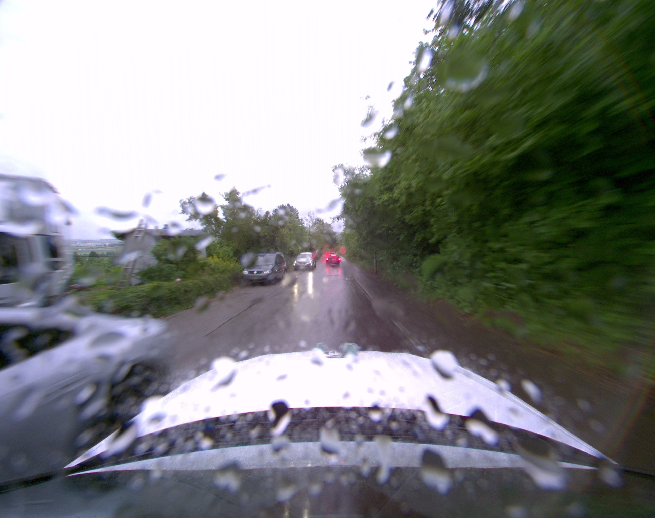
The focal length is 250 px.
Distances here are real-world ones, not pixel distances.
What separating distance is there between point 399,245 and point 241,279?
30.2 feet

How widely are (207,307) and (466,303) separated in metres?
7.01

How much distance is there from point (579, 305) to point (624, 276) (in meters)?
0.63

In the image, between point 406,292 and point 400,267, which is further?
point 400,267

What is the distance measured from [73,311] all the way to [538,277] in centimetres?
682

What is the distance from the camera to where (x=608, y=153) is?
2.97 metres

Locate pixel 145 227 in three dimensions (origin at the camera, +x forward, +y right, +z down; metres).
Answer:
(10.66, -8.13, -1.30)

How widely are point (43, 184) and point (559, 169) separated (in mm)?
9808

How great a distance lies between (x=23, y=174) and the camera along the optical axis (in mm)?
5283

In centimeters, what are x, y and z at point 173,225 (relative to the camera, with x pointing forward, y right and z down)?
(1376, -891, -175)

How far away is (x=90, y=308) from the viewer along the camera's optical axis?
1.98 meters

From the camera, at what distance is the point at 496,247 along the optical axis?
4860mm

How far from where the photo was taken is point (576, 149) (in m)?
2.75

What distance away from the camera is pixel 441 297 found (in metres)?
6.96

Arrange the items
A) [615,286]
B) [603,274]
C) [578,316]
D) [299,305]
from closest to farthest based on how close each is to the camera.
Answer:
[615,286], [603,274], [578,316], [299,305]

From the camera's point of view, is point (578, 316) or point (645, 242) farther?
point (578, 316)

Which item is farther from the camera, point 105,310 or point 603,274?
point 603,274

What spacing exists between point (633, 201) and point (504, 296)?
2.56 meters

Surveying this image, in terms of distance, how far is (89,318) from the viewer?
6.15 ft

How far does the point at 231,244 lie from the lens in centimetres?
1701

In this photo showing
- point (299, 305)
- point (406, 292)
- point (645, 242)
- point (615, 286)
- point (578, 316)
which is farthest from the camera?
point (406, 292)

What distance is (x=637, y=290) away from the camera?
2.97 metres

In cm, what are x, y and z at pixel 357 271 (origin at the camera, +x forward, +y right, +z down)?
(1974, 207, 113)
